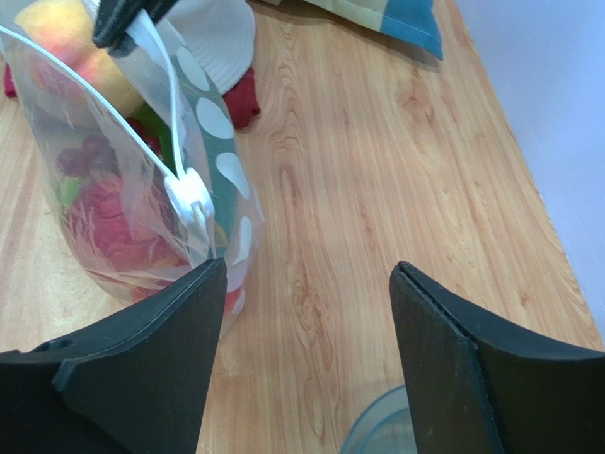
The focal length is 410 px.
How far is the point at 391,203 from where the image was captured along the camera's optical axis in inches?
17.76

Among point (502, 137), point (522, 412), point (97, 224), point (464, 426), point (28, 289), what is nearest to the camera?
point (522, 412)

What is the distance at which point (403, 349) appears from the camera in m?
0.130

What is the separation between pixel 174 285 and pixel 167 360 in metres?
0.029

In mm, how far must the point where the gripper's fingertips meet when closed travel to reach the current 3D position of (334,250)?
256

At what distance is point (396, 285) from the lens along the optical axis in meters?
0.140

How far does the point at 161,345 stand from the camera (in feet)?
0.299

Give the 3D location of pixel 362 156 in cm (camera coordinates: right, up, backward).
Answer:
(7.0, 8.2, -47.2)

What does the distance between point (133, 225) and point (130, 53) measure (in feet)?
0.274

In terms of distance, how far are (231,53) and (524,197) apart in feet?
1.311

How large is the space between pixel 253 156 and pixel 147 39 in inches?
10.43

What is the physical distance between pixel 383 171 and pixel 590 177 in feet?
0.800

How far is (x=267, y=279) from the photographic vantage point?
1.212ft

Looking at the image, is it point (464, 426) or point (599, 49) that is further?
point (599, 49)

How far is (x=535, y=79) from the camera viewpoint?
0.545 metres

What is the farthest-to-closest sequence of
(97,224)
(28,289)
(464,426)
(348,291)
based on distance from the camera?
(348,291), (28,289), (97,224), (464,426)

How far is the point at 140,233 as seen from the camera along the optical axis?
0.693 ft

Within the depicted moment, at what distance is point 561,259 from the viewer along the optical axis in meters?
0.484

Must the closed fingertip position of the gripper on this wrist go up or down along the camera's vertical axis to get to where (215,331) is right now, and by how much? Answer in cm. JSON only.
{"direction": "down", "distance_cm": 2.0}

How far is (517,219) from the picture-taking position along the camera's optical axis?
0.496 metres

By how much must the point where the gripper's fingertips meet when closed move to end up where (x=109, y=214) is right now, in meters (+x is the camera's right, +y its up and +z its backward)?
(-0.101, 0.023, -0.062)

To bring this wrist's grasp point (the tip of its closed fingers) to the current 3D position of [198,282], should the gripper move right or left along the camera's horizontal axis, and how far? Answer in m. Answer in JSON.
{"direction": "left", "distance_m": 0.032}

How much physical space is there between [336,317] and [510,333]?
293 millimetres

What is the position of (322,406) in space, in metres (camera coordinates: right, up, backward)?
(0.016, -0.146, -0.331)

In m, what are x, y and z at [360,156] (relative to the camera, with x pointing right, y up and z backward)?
(0.068, 0.081, -0.471)

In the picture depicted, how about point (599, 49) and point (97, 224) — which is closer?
point (97, 224)

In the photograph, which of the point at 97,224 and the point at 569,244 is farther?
the point at 569,244
